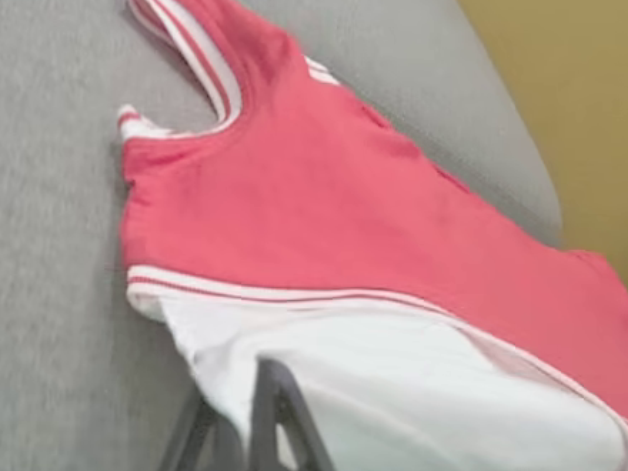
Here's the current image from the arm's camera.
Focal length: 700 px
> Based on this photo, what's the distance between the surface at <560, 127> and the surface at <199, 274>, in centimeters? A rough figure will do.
90
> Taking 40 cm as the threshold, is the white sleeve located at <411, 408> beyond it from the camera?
No
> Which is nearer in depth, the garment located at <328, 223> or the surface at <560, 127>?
garment located at <328, 223>
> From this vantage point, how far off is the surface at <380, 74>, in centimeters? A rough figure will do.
66
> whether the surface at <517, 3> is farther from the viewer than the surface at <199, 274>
Yes
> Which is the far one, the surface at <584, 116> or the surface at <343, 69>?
surface at <584, 116>
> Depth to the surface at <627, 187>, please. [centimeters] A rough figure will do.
88
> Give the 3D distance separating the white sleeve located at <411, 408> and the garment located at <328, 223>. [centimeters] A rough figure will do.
10
